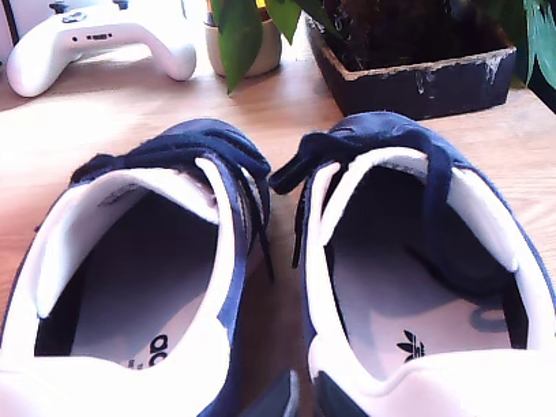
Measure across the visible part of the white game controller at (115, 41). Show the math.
True size: about 14.9 cm
Edges: (11, 53), (190, 33)
Apparent size = sqrt((190 - 11)^2 + (53 - 33)^2) = 180 px
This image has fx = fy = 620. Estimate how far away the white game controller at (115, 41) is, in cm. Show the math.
Distance from the camera = focal length * true size / apparent size = 620 * 14.9 / 180 = 51.3 cm
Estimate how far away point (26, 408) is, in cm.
15.8
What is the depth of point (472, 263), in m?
0.221
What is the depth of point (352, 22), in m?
0.475
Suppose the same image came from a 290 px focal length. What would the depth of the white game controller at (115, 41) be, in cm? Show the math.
Distance from the camera = focal length * true size / apparent size = 290 * 14.9 / 180 = 24.0 cm
